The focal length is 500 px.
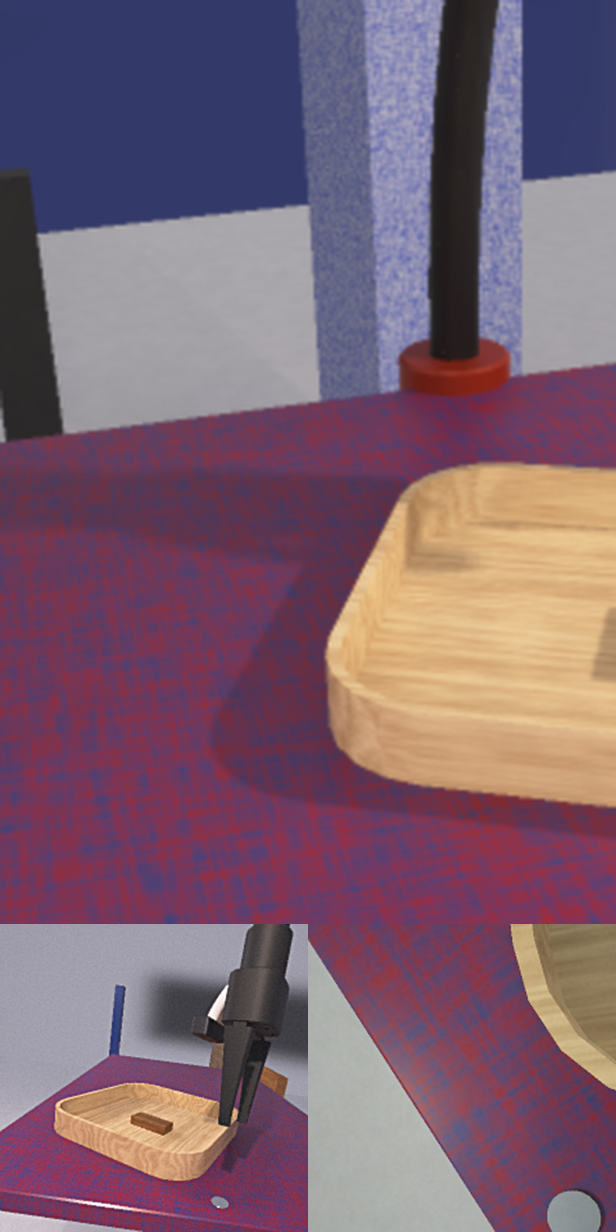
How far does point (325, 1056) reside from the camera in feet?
4.127

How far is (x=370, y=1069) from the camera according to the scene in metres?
1.220

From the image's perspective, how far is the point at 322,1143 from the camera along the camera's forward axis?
127.2 centimetres

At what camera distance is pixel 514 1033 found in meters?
0.199

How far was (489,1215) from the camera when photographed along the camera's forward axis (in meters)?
0.206
